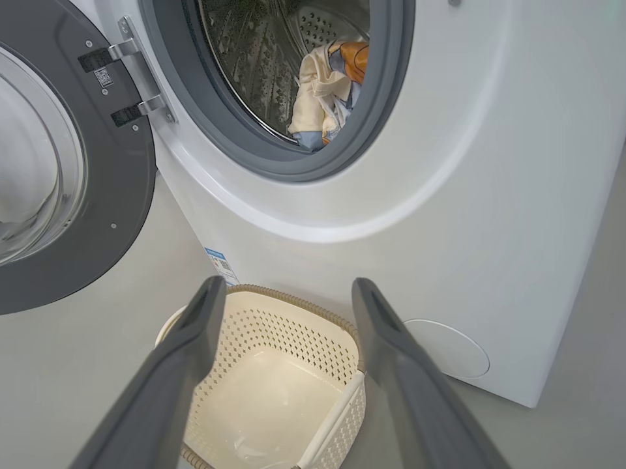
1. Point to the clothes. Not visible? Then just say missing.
(x=323, y=91)
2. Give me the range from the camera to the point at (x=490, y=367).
36.7 centimeters
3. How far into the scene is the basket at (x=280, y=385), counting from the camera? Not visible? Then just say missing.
50.1 centimeters
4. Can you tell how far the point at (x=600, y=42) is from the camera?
16.5 centimeters
